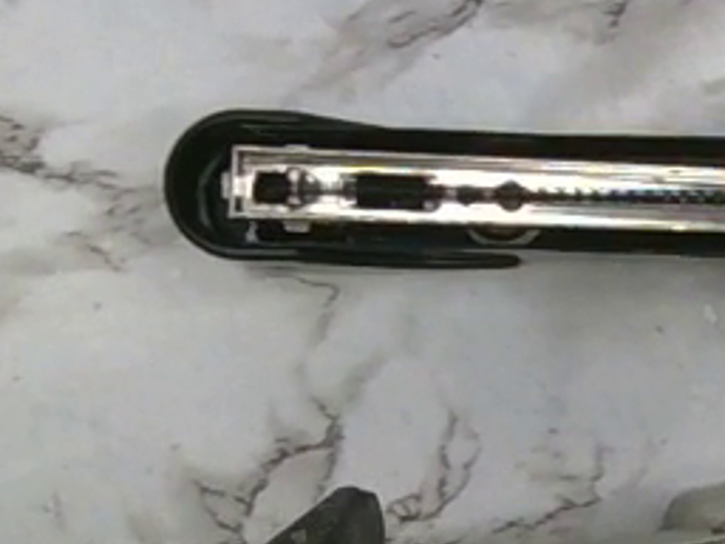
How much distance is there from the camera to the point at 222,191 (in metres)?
0.23

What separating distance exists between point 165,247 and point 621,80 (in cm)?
9.9

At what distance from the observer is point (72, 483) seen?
0.829 ft

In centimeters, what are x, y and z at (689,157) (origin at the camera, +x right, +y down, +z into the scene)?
(6.3, -2.2, 23.1)

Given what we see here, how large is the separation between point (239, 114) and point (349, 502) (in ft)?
0.35

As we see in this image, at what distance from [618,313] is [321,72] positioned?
0.08 meters

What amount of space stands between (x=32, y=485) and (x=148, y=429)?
24 millimetres

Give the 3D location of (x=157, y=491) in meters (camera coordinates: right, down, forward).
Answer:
(-0.039, 0.044, 0.253)

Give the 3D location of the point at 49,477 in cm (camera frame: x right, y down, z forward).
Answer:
(-5.9, 4.0, 25.3)

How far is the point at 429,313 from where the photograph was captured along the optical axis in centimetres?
25.5

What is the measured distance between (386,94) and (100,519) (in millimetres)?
101

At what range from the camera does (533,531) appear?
254 millimetres

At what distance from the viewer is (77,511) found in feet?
0.83

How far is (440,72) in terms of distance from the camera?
257mm

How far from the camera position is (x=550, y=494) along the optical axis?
0.835 ft

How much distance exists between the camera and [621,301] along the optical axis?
0.26 meters

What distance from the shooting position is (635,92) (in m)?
0.26
